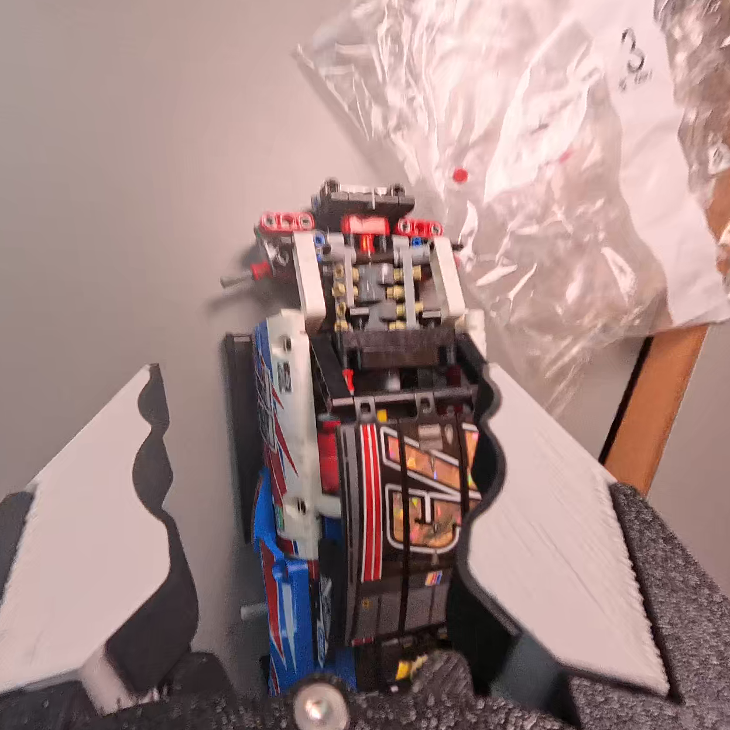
Q: Compute the norm of the vector from the surface at (276, 69) to the partly built brick race car at (371, 455). Give it in m.
A: 0.196 meters.
Q: Distance of the surface at (172, 187) relative to the surface at (318, 629) (m)?
A: 0.200 meters.
Q: Not the pixel distance, the real one: how far is the surface at (634, 517) from the surface at (335, 137) (m)?
A: 0.227 meters.
Q: Tell me how far it is between the surface at (609, 402) and the surface at (686, 386). Give it in m.
A: 0.039 meters.
Q: Say which is nearer to the lens: the partly built brick race car at (371, 455) or the surface at (335, 137).
A: The partly built brick race car at (371, 455).
Q: How far from the camera would you say the surface at (318, 629) is (m)?
A: 0.173 meters.
Q: Determine whether the surface at (609, 402) is positioned at a distance of less than 0.7 meters from the camera. Reply YES or NO.
A: YES.
